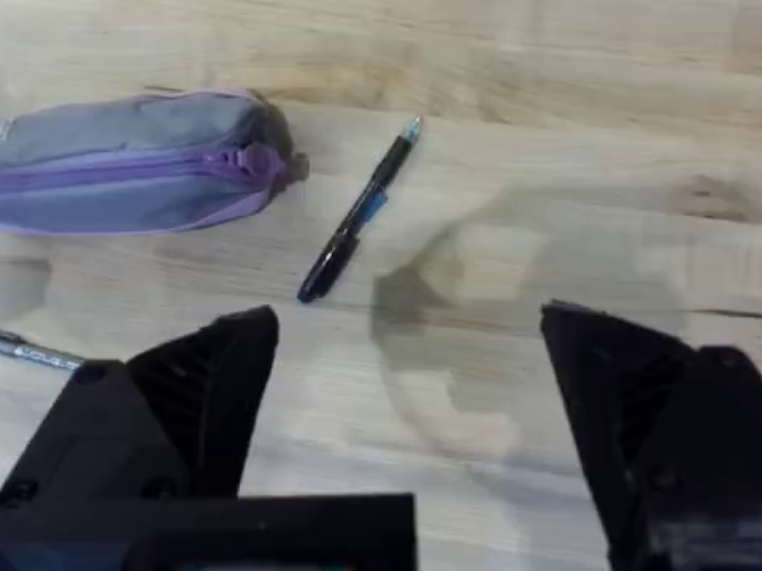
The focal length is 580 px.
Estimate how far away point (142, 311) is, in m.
0.409
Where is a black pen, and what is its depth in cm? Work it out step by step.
Position in the image: (356, 214)
Edges: (306, 302), (421, 119)
Apparent size = √((421 - 306)² + (302 - 119)²) = 216 px
Actual size ≈ 14.2 cm
Distance from the camera = focal length · actual size / apparent size = 580 · 14.2 / 216 = 38.1 cm
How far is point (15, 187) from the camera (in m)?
0.314
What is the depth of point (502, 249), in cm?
38.0
